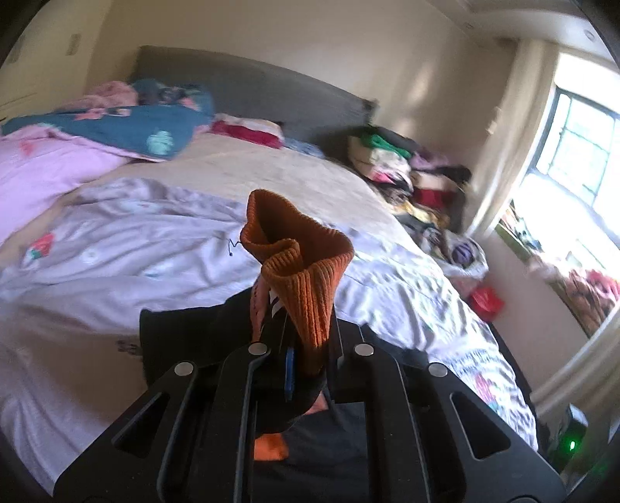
Seen from the camera, point <456, 308> lies further off than point <281, 356> by about 0.53 m.
Seen from the camera, point <205, 226> lies further off than point <361, 378> by about 0.42 m.
Seen from the camera, point <253, 61> lies further off than point <414, 316> by about 0.97 m.
As the crow flies, point <361, 378> to point <162, 128> is 0.98 m.
The camera is separated from point <162, 128> by 0.70 m.
